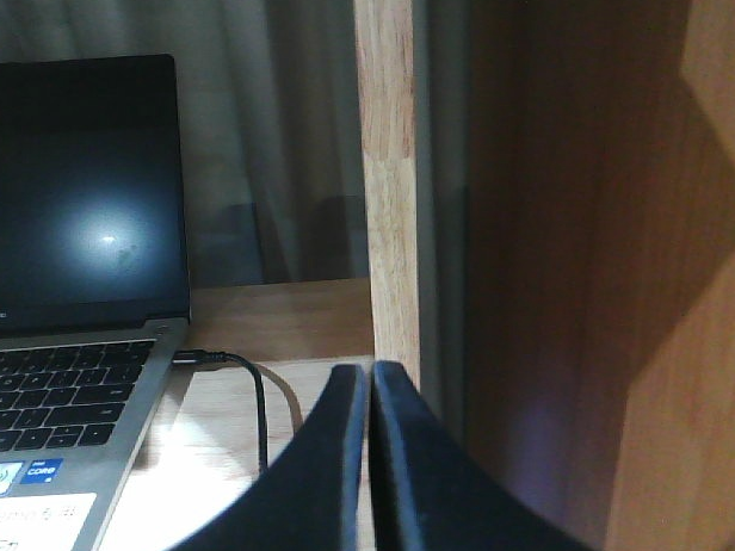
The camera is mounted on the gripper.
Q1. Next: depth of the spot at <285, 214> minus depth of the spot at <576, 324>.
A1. 16.3 centimeters.

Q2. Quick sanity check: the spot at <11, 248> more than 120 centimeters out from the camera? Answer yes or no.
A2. No.

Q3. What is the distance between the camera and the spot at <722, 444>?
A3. 31.8 centimeters.

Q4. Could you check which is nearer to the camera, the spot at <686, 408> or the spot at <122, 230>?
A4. The spot at <686, 408>.

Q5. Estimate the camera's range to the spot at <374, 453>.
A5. 10.4 centimeters.

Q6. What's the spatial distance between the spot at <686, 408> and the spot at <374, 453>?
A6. 31.8 centimeters.

